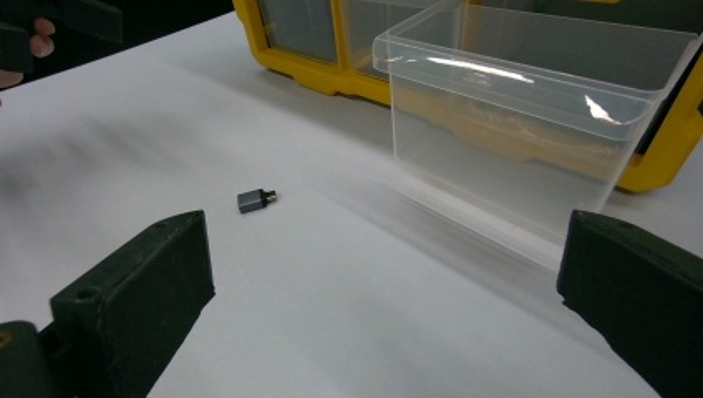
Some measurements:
From this vantage point, how far off is the adapter @ <254, 199>? In cm, please. Number only.
Answer:
24.5
Checking: how far is the spot at pixel <657, 75> from my camera right now? In cm, please. Number only.
Answer:
17.5
What depth would a depth sensor at the camera report for the spot at pixel <249, 315>? In cm, please. Number only.
Answer:
18.7
What's the z-distance of the spot at pixel <425, 113> from the camera? In cm, please. Number only.
Answer:
19.0
